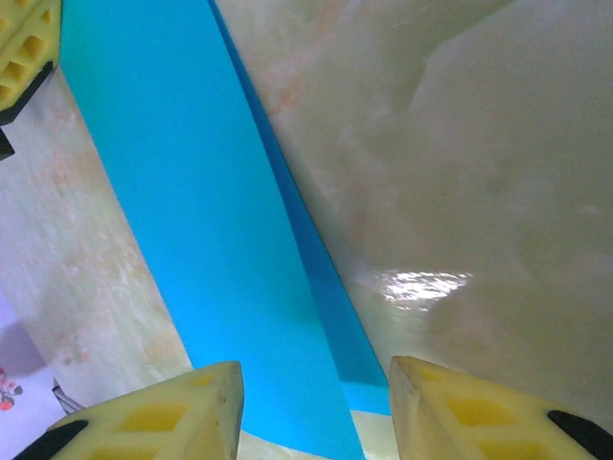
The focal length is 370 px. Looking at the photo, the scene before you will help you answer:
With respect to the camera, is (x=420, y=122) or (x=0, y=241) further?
(x=0, y=241)

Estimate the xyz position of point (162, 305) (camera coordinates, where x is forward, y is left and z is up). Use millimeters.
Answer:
(196, 77, -39)

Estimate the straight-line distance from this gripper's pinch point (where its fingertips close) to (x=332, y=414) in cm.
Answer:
5.2

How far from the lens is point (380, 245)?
9.4 cm

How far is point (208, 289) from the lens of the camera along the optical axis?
0.501 ft

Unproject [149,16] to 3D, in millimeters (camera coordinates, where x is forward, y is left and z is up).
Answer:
(111, 48, 64)

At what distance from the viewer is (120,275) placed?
21.5cm

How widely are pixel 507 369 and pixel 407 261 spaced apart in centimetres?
3.4

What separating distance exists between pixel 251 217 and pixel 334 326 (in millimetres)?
43

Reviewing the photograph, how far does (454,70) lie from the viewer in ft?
0.223

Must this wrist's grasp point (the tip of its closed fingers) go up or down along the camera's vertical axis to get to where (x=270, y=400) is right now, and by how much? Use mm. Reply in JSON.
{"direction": "down", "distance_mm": 35}

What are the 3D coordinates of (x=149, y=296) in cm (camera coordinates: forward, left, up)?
(20.1, 8.6, -3.6)

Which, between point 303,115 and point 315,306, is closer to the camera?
point 303,115

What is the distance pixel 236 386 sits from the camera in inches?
3.45

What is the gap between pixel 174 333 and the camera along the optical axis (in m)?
0.202

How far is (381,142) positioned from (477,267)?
0.034 meters

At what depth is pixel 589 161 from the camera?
2.41 inches

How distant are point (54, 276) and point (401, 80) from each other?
13.53 inches

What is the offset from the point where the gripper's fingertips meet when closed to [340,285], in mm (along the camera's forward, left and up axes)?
(15, -7, 21)

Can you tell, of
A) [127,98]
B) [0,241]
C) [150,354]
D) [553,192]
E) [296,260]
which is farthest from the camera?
[0,241]

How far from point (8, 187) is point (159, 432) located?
1.036ft

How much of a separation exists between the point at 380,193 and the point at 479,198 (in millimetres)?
22

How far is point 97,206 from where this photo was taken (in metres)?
0.195

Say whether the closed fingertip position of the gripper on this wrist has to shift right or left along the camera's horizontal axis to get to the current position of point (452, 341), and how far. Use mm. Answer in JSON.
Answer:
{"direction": "right", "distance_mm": 34}

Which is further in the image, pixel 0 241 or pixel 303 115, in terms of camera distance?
pixel 0 241

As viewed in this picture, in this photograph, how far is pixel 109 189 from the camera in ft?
0.583

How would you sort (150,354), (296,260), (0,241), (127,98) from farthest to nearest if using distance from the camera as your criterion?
1. (0,241)
2. (150,354)
3. (127,98)
4. (296,260)
